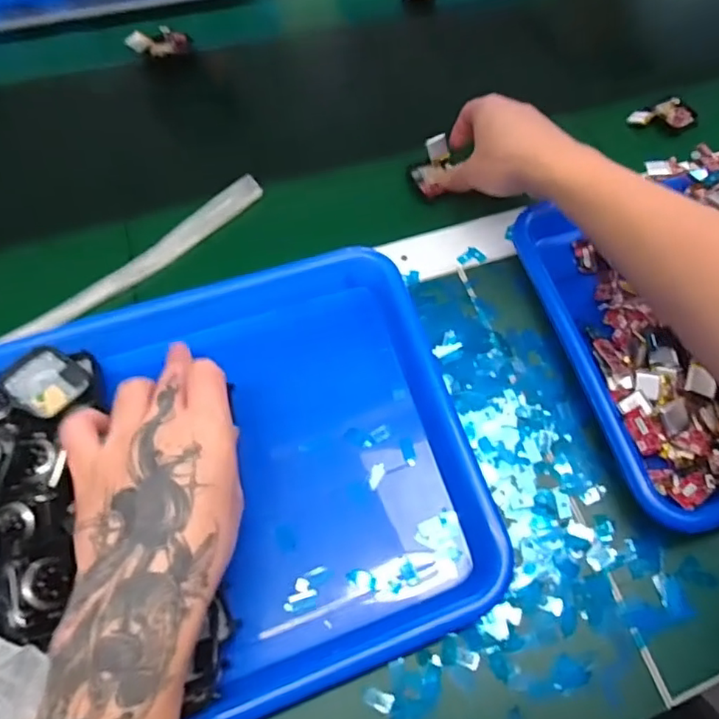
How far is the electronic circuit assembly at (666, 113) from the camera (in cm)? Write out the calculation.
Opposite edges: (629, 126), (687, 104)
Physical size ~ 6.1 cm
Size in pixels = sqrt((687 - 629)**2 + (126 - 104)**2) = 62 px
Focal length ~ 580 px
Depth = focal length * physical size / size in pixels = 580 * 6.1 / 62 = 57.1 cm
